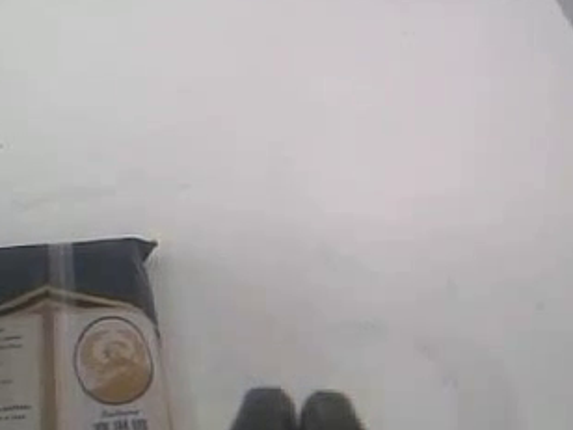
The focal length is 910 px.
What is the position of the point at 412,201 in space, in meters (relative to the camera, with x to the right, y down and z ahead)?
(0.067, -0.007, 0.489)

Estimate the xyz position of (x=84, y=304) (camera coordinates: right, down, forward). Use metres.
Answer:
(-0.085, 0.038, 0.386)

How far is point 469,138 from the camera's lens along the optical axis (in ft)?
1.763

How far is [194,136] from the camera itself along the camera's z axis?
530 millimetres

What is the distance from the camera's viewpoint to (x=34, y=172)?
499 millimetres

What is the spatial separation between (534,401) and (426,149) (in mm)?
184

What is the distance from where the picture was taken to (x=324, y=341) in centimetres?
40.9

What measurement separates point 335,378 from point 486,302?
0.088 m

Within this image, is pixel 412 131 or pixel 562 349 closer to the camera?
pixel 562 349

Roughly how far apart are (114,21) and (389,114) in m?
0.211

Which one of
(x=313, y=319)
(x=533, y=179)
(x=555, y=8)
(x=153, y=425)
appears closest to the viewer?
(x=153, y=425)

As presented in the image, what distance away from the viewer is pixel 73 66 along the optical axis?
586 mm

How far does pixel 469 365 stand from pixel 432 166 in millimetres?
148

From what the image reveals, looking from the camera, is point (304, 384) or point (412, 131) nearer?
point (304, 384)

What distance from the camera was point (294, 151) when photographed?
0.522 meters

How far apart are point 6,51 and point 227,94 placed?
15.2 centimetres

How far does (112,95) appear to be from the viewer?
56.1 centimetres

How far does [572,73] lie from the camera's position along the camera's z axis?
1.968 feet

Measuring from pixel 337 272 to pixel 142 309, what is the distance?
101mm

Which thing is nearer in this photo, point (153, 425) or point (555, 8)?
point (153, 425)

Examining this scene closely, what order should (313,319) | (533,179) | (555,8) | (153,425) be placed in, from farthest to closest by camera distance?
1. (555,8)
2. (533,179)
3. (313,319)
4. (153,425)

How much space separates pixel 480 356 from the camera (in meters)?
0.406

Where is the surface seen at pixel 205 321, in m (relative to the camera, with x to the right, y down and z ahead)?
(-0.037, 0.048, 0.416)
